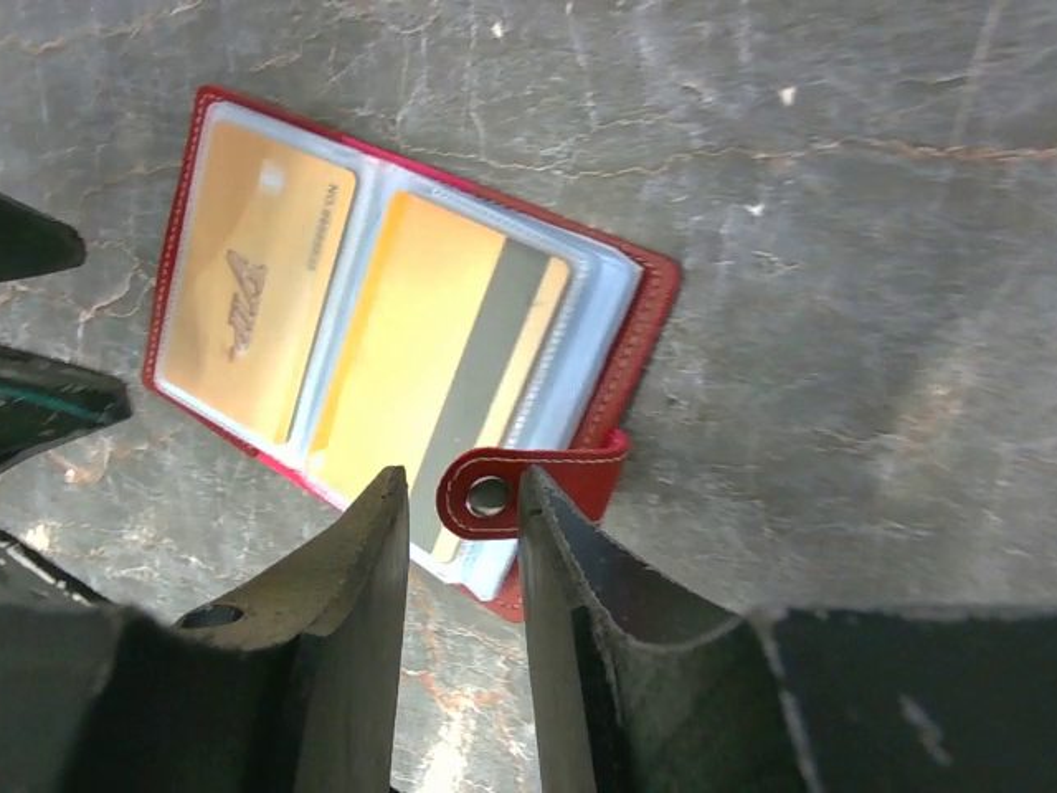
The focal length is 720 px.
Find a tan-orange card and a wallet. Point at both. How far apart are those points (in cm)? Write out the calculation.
Tan-orange card: pixel (271, 199), depth ~ 20.3 cm
Wallet: pixel (403, 322), depth ~ 19.0 cm
Offset across the image ~ 5.4 cm
Depth offset = 20.3 - 19.0 = 1.3 cm
Total distance = sqrt(offset across the image**2 + depth offset**2) = sqrt(5.4**2 + 1.3**2) = 5.6 cm
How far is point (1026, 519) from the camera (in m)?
0.140
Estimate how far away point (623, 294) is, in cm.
16.3
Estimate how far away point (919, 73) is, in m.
0.139
